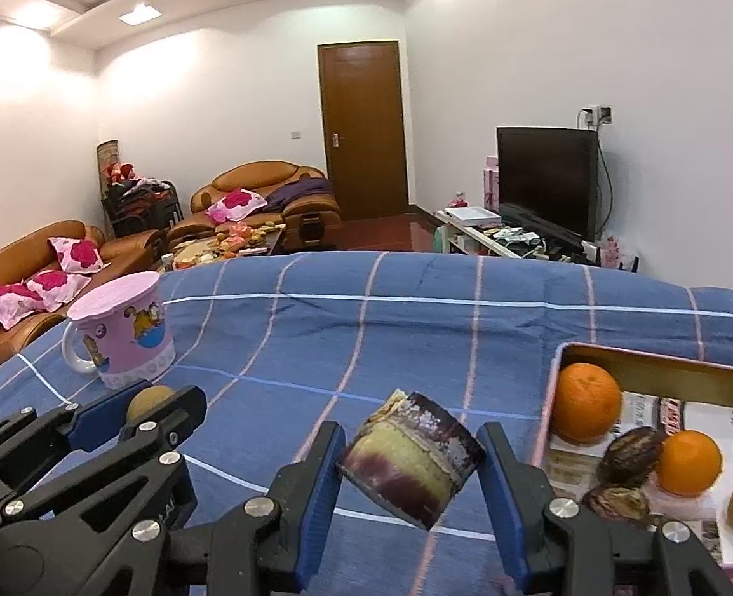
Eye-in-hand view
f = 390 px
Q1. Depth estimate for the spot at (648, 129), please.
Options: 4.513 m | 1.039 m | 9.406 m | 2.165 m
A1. 1.039 m

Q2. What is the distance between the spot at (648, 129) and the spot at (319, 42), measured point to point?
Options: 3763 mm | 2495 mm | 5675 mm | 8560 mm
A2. 3763 mm

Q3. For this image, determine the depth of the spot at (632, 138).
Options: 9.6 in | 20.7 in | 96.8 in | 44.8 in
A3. 44.8 in

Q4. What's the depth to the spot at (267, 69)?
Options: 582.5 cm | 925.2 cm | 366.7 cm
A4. 366.7 cm

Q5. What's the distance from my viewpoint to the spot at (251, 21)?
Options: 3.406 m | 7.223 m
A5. 3.406 m

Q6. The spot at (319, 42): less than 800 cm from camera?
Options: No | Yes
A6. Yes

